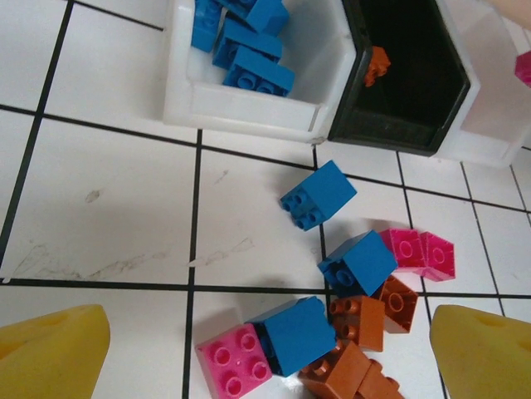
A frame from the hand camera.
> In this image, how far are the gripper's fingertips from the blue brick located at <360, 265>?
About 14.3 centimetres.
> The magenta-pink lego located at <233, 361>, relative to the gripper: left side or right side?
left
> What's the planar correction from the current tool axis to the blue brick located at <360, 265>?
You'd move 6.3 centimetres right and 6.5 centimetres down.
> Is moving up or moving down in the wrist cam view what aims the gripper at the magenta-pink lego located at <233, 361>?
Down, in the image.
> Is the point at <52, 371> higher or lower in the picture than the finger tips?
The point at <52, 371> is lower in the picture.
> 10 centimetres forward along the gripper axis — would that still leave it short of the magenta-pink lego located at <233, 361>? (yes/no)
No
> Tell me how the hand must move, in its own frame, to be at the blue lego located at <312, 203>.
It's 3.1 centimetres right, 2.9 centimetres down and 13.3 centimetres forward in the gripper's frame.
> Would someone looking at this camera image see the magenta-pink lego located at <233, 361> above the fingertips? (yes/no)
No.
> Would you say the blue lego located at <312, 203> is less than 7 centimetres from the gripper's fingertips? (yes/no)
No
